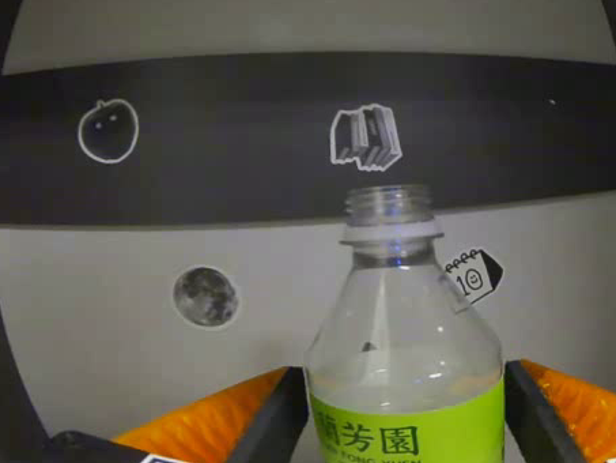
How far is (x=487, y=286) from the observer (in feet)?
0.861

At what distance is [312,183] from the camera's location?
0.835 ft

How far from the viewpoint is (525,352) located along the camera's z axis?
0.267 m

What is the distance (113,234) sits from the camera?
25.4cm

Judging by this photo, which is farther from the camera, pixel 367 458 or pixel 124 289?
pixel 124 289

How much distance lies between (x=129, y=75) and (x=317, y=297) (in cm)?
19.6

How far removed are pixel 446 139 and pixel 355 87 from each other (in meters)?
0.068

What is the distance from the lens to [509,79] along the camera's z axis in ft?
0.836

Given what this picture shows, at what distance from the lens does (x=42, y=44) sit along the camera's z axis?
24.6cm

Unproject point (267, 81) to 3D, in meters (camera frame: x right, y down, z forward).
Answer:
(-0.028, -0.102, 0.251)

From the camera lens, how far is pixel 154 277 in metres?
0.256

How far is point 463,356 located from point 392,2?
25.8cm

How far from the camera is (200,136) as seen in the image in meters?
0.251

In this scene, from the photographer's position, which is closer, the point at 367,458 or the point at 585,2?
the point at 367,458

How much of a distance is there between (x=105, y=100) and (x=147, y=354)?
0.597ft

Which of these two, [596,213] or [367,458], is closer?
[367,458]

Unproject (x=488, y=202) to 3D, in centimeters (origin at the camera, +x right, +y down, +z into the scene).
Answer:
(11.4, -1.9, 25.8)

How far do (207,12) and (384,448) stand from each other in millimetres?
283

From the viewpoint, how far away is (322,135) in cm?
25.3

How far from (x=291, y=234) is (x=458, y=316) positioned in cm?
15.3

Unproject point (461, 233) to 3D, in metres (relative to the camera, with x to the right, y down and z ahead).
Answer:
(0.095, 0.003, 0.259)
